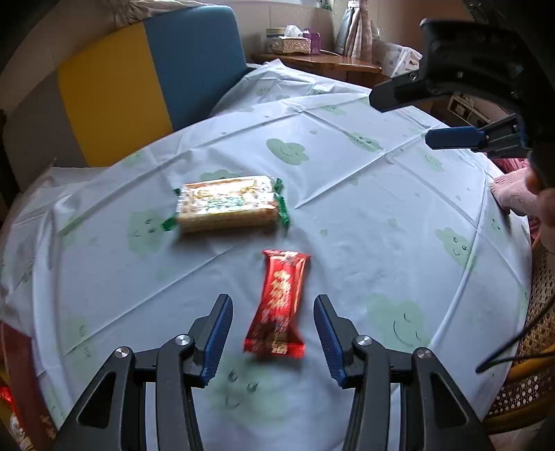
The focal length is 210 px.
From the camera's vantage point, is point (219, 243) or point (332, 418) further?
point (219, 243)

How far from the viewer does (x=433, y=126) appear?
0.35 m

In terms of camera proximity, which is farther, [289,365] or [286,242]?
[286,242]

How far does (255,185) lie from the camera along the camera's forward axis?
0.625ft

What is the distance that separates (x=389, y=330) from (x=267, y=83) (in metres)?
0.78

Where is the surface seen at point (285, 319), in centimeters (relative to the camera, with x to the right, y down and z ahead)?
(0.8, 4.7, 12.5)

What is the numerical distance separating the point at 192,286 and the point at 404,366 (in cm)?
14.6

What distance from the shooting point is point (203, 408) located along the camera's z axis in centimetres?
10.1

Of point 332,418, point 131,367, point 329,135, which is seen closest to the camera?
point 131,367

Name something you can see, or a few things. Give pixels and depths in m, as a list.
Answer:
- cracker packet [229, 203]: 0.177 m
- pale tablecloth [364, 222]: 0.186 m
- red snack bar [279, 305]: 0.129 m

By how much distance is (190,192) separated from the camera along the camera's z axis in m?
0.19

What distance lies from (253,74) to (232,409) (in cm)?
91.1

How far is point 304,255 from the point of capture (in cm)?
15.7

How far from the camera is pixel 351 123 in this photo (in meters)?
0.31

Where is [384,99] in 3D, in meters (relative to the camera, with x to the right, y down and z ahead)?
(0.065, -0.082, 0.090)

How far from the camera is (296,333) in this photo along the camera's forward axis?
122mm

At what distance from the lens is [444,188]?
0.22 meters

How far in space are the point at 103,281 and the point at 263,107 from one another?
0.37m
